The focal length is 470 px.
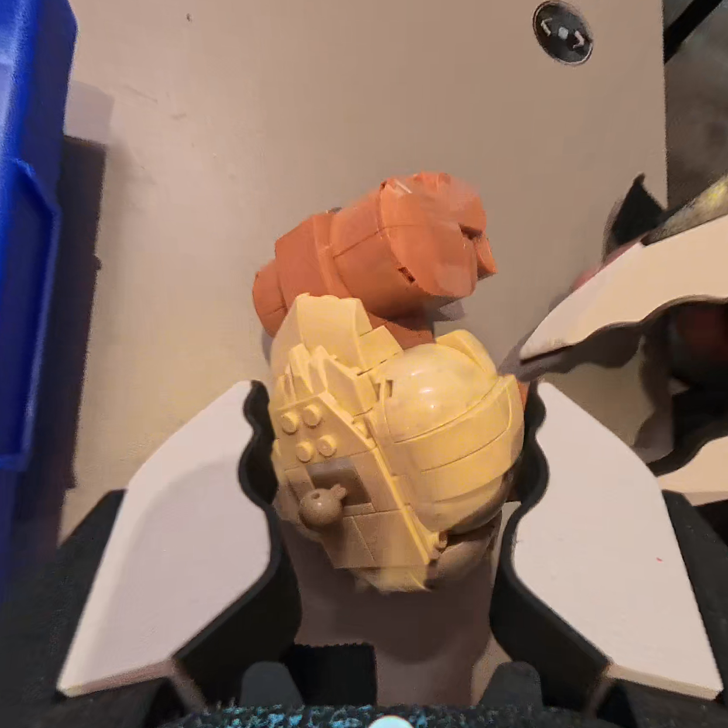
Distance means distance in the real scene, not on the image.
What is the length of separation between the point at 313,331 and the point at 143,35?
0.16 meters

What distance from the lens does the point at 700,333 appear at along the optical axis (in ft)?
0.66

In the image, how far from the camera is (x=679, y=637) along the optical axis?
5.6cm

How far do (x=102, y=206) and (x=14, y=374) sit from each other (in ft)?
0.26

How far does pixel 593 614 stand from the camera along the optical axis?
60 mm

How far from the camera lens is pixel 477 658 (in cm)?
17.3

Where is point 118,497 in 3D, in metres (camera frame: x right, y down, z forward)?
(-0.044, 0.025, 0.086)

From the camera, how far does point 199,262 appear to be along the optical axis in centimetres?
18.9

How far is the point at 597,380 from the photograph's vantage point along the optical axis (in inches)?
8.53

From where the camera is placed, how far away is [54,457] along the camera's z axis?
16.2 centimetres

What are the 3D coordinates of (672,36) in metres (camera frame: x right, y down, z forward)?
(0.393, -0.403, 0.631)

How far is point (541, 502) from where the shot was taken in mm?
80

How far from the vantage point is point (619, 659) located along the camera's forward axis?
0.05m

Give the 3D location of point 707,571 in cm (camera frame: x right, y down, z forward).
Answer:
(5.3, 3.2, 6.5)
